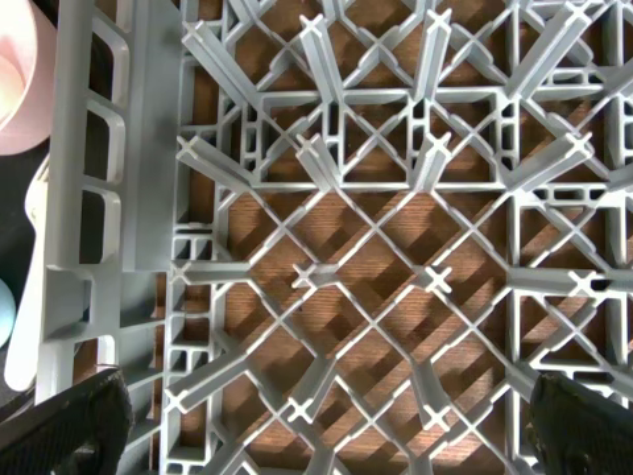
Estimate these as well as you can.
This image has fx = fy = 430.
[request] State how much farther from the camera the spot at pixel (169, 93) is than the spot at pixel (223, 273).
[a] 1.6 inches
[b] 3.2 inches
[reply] a
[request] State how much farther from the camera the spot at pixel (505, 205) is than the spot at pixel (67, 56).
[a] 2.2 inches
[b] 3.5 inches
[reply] a
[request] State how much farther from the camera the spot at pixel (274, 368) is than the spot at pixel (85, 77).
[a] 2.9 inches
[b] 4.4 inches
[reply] a
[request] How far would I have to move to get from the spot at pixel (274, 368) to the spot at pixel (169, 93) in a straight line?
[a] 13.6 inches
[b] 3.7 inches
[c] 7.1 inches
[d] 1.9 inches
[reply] c
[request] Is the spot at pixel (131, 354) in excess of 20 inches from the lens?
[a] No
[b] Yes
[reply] a
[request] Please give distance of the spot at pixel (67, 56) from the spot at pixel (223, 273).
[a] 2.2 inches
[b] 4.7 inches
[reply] b
